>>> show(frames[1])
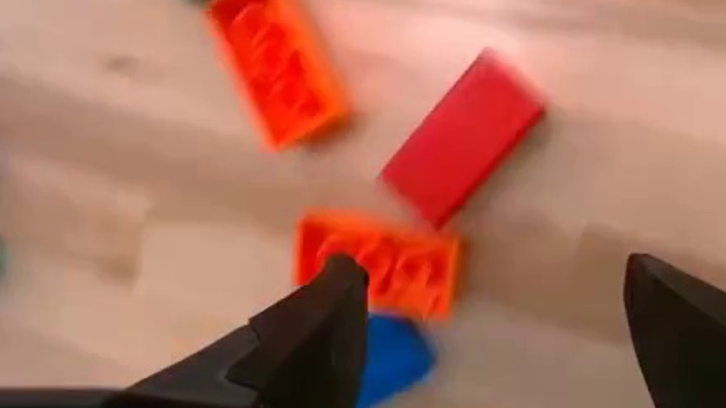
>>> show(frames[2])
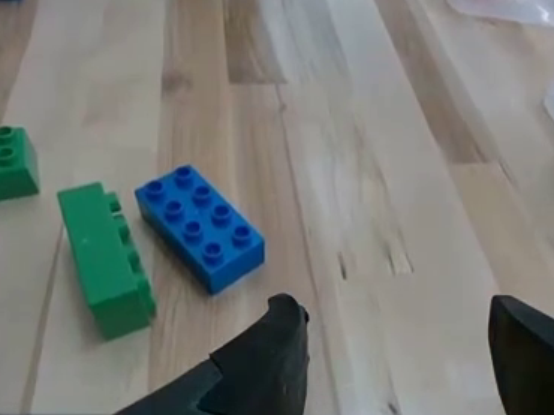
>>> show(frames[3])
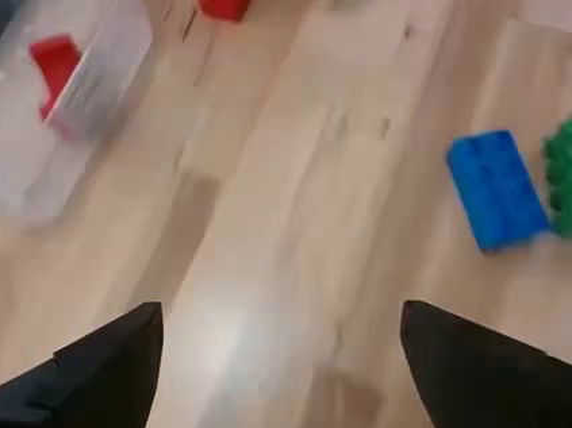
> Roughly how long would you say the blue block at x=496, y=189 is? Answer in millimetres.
68 mm
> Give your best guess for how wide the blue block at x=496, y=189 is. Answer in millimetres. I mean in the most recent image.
38 mm
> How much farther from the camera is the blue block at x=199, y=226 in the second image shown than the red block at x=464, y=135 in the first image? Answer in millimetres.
41 mm
